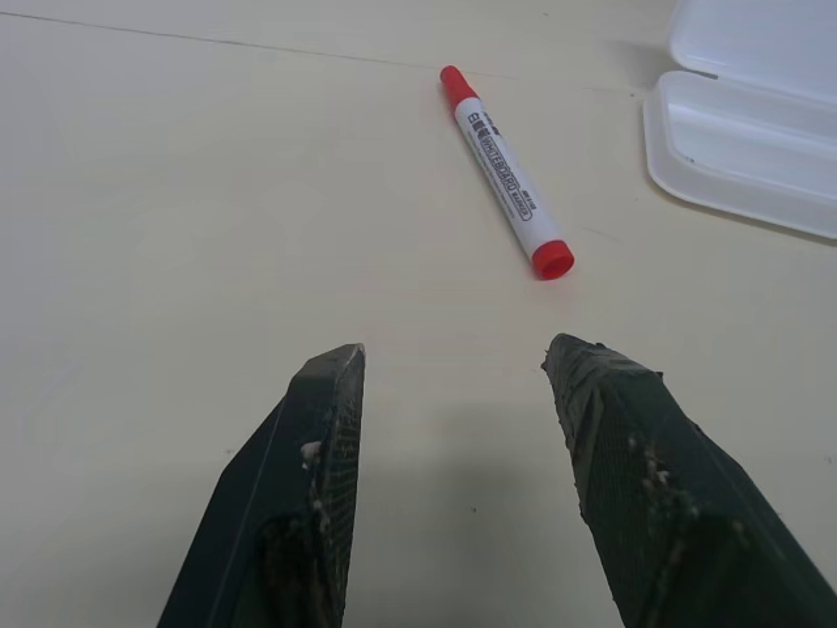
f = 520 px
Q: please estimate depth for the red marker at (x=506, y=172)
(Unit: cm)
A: 20 cm
